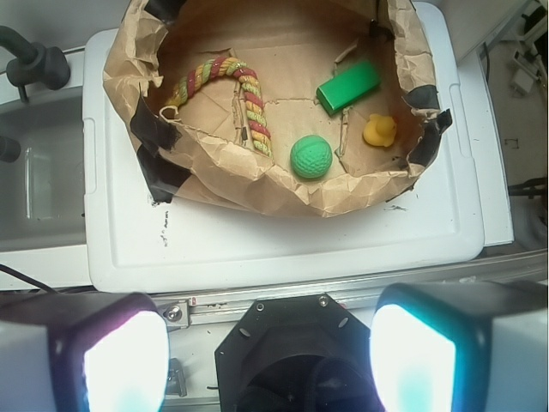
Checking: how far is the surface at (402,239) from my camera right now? ~28.6 centimeters
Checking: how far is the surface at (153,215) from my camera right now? ~29.5 centimeters
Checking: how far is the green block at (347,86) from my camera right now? ~28.5 centimeters
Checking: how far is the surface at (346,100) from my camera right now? ~28.3 centimeters
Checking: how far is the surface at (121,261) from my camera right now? ~29.2 centimeters
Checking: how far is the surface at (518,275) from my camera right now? ~28.4 centimeters
